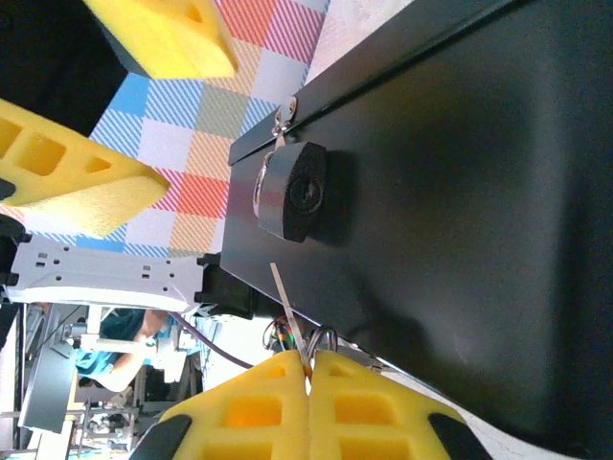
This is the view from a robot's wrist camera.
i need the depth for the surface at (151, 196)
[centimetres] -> 11.2 cm.
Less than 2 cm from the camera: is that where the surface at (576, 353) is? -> Nope.
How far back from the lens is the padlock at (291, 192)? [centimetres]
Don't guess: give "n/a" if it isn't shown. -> 11.6 cm.
